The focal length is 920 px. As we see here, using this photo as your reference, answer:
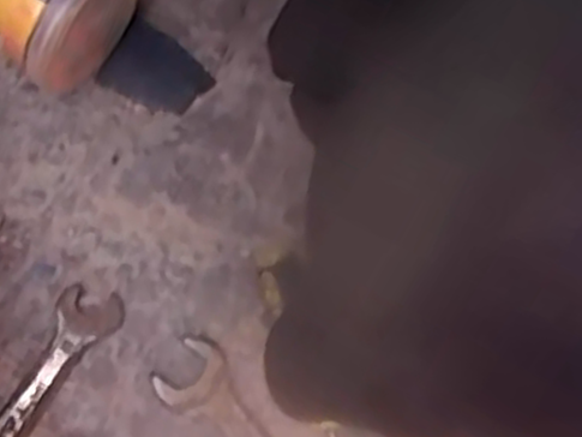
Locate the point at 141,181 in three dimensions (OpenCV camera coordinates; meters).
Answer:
(-0.094, -0.023, 0.568)

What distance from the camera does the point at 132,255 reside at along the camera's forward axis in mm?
551

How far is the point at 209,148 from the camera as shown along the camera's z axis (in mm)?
591

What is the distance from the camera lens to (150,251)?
21.88 inches

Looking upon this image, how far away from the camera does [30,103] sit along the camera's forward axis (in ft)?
1.867

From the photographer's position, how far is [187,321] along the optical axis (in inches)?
21.13

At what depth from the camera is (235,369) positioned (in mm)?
531

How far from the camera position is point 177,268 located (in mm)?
550

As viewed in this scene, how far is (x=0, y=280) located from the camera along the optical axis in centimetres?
52.4

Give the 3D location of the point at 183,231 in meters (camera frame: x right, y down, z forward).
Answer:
(-0.067, 0.008, 0.564)

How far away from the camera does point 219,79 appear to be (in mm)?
613

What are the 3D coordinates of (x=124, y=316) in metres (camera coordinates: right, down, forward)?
(-0.098, 0.057, 0.531)
